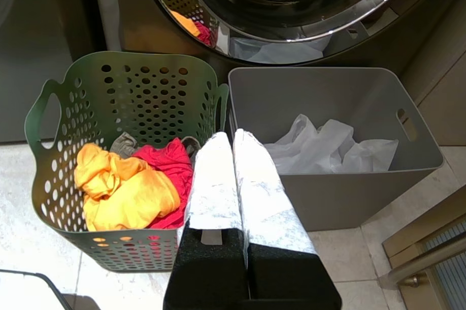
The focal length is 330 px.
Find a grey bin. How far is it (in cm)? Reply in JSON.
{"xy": [357, 96], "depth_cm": 74.7}
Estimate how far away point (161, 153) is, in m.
0.73
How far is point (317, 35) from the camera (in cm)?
61.4
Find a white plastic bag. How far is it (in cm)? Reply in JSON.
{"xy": [312, 152], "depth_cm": 68.5}
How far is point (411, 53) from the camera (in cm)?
70.4
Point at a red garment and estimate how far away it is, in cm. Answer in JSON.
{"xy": [168, 159], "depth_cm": 70.6}
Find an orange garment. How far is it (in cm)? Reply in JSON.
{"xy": [132, 195], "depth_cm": 62.0}
